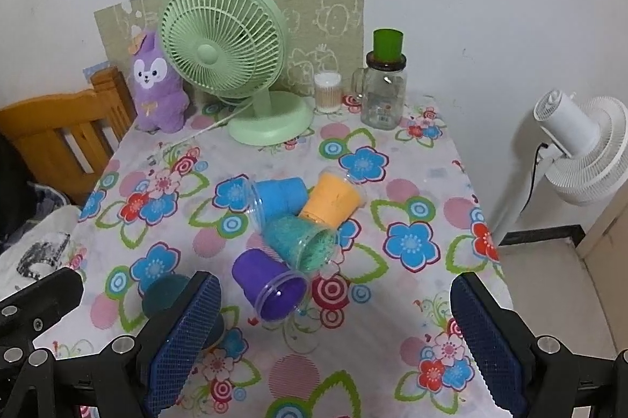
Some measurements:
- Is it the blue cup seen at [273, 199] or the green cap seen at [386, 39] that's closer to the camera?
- the blue cup
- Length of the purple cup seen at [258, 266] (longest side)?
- 3.6 inches
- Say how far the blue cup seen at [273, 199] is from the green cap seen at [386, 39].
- 12.9 inches
